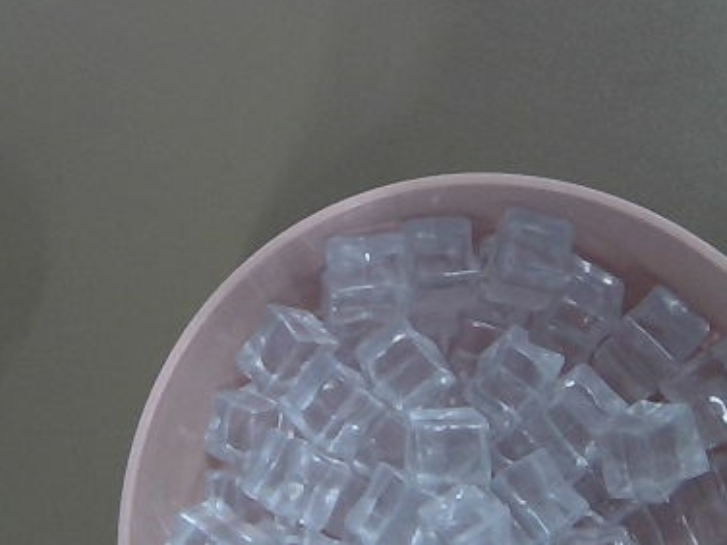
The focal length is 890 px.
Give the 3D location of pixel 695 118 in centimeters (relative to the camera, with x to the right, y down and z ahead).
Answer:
(12.5, -5.8, 34.1)

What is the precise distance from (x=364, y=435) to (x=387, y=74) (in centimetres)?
16.1

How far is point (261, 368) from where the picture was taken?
28.3 cm

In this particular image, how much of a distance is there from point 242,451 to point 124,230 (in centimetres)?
14.3

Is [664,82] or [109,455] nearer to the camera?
[664,82]

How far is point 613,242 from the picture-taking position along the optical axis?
0.842 feet

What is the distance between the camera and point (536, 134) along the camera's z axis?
1.160 ft

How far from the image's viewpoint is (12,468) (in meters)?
0.379

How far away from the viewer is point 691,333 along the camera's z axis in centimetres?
26.1

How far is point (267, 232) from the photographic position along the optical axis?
372mm

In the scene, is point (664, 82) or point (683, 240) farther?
point (664, 82)

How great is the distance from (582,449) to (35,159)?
0.272 meters

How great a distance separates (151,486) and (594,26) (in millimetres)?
241

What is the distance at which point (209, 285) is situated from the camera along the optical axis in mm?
374

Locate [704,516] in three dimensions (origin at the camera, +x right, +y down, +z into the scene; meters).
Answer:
(0.099, 0.071, 0.268)

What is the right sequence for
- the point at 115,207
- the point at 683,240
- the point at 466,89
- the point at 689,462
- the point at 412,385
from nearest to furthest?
the point at 683,240
the point at 689,462
the point at 412,385
the point at 466,89
the point at 115,207

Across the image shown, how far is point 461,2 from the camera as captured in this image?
369 millimetres

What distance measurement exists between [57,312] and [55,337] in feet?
0.036

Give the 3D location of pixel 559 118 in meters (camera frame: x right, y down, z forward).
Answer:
(0.077, -0.061, 0.353)

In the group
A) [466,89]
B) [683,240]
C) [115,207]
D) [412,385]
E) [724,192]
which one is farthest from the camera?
[115,207]

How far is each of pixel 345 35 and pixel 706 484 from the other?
0.225 m

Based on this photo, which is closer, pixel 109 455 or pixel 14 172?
pixel 109 455

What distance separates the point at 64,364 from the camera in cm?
38.2
